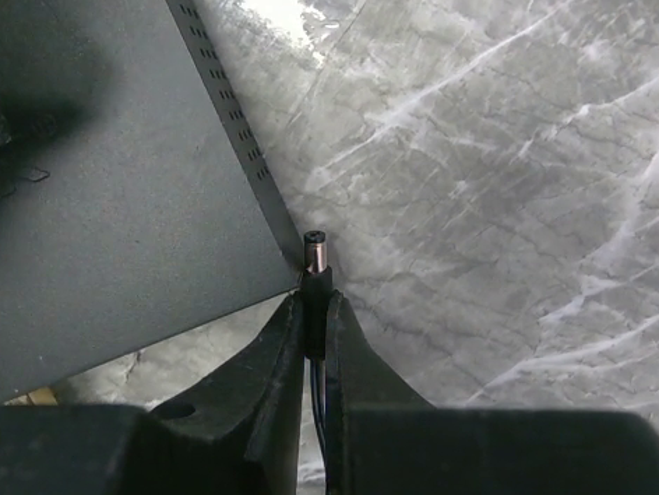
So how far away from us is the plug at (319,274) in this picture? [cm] roughly 13.6 centimetres
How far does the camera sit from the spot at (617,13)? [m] roughly 0.128 metres
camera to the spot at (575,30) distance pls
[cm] roughly 12.9 centimetres
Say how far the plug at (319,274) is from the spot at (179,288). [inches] roughly 1.3 inches
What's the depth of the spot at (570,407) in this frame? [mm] roughly 156 millimetres
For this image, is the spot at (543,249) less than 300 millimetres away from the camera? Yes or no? yes
